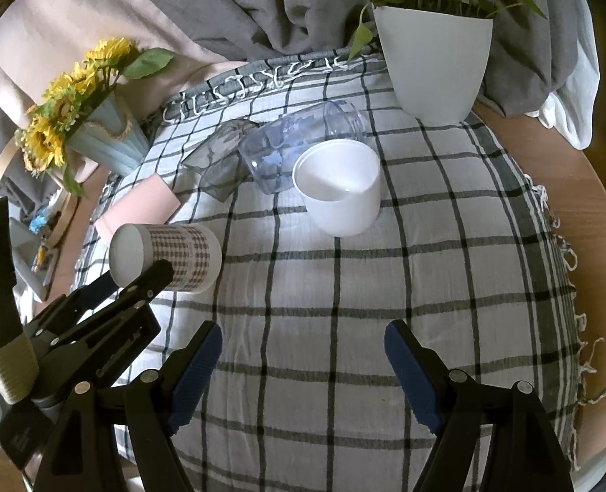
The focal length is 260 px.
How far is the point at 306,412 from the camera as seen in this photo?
166mm

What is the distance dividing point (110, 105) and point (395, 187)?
464mm

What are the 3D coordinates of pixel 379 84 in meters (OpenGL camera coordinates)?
(0.117, 0.248, -0.326)

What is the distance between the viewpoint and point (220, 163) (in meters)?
0.257

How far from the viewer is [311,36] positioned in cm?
31.2

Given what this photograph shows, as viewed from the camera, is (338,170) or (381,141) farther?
(381,141)

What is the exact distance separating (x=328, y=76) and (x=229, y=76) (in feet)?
0.599

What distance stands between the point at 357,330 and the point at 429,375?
12.5 cm

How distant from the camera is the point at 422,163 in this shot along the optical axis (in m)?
0.241

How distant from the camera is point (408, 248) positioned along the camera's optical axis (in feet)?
0.675

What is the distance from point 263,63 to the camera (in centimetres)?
37.3

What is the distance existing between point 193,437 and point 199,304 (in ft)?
0.439

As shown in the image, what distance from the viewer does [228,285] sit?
9.29 inches

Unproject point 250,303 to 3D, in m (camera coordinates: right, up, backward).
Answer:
(-0.047, -0.050, -0.222)

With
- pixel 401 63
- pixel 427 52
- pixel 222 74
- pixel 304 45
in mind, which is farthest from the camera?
pixel 222 74

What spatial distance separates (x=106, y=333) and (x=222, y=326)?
0.433 feet

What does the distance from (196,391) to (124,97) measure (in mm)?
553

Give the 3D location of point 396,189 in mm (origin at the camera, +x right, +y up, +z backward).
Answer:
(91, 55, -235)

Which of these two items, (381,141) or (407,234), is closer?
(407,234)

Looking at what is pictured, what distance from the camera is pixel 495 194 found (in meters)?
0.202

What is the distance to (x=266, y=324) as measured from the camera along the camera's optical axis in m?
0.209

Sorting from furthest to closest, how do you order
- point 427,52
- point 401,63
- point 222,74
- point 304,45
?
1. point 222,74
2. point 304,45
3. point 401,63
4. point 427,52

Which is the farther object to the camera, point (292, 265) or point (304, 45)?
point (304, 45)
